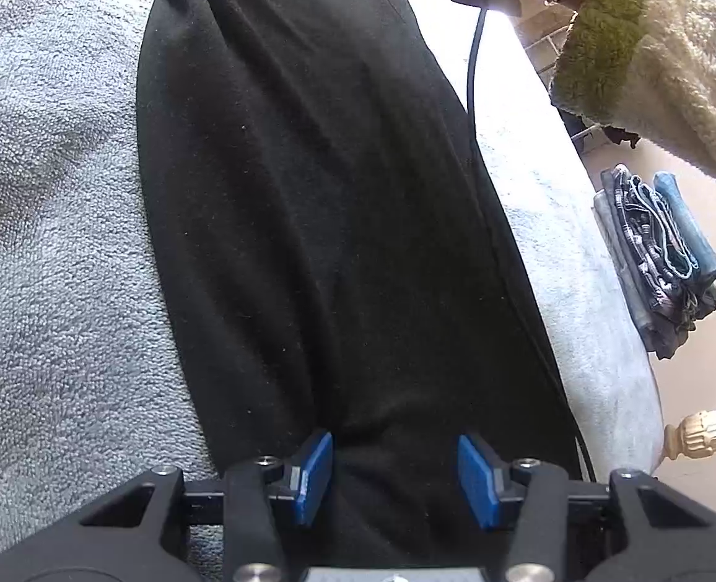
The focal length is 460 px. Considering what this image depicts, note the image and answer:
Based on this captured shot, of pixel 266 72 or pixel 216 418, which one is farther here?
pixel 266 72

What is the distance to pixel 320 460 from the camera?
0.120 meters

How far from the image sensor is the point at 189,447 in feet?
0.438

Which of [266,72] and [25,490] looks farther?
[266,72]

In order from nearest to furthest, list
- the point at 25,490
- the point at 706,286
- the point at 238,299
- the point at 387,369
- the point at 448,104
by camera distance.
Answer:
the point at 25,490
the point at 238,299
the point at 387,369
the point at 448,104
the point at 706,286

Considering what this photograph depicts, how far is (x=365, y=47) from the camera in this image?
27.4 cm

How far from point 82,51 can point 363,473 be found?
0.207m

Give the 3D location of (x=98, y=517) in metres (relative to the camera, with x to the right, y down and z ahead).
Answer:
(-0.051, 0.042, 0.072)

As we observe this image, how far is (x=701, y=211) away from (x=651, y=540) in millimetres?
1715

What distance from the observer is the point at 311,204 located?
200mm

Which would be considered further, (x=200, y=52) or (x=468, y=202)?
(x=468, y=202)

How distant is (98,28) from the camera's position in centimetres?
15.8

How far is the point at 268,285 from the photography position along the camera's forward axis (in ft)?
0.558

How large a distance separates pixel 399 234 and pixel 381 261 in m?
0.022

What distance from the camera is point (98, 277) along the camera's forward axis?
133mm

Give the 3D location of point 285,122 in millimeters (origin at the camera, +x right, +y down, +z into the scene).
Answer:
(-35, -79, 207)

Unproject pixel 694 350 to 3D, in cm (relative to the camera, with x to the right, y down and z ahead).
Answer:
(117.9, 18.2, 131.7)

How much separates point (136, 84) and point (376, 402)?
0.167 meters

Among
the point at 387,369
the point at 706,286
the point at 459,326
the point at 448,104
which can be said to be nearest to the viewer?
the point at 387,369

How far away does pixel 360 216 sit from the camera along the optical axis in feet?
0.714

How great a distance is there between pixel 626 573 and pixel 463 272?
0.695 ft

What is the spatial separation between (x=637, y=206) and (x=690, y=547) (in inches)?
28.95

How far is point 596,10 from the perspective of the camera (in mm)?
214
